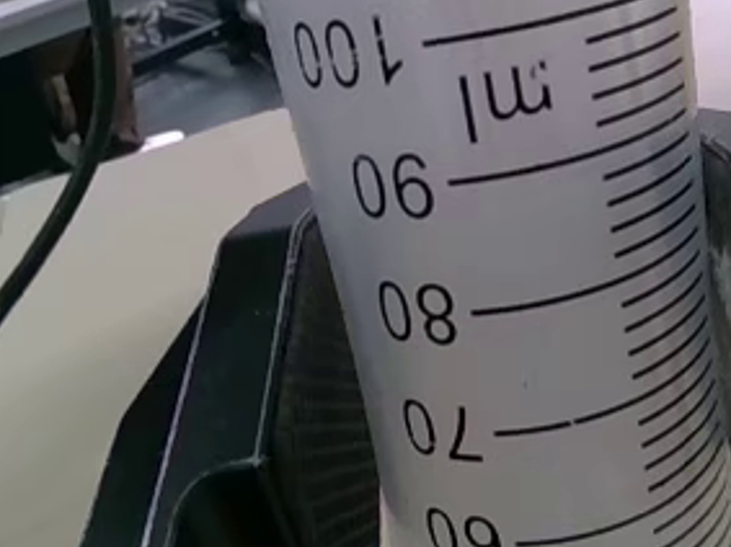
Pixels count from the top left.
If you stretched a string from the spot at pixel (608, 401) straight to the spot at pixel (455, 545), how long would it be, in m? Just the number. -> 0.018
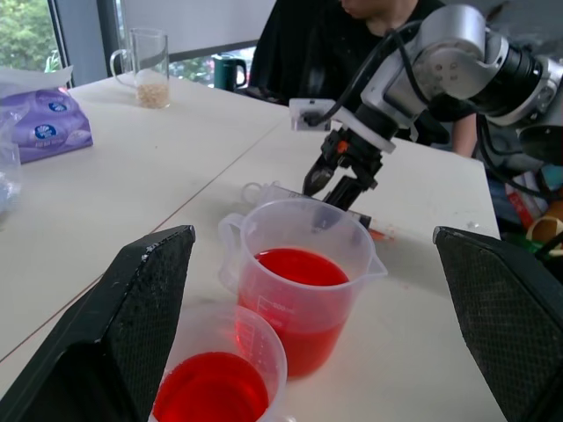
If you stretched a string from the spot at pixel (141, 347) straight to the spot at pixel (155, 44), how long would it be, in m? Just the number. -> 0.639
